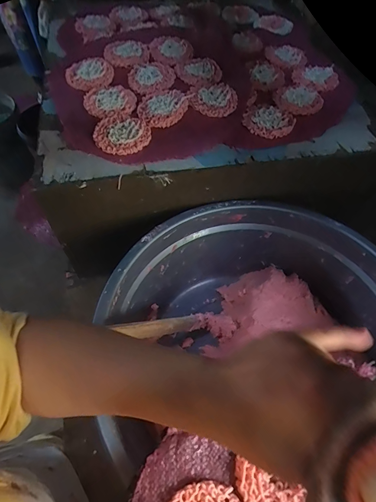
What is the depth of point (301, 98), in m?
0.507
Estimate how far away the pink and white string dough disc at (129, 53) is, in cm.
55.4
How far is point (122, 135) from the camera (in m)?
0.447
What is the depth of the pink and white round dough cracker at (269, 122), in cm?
47.7
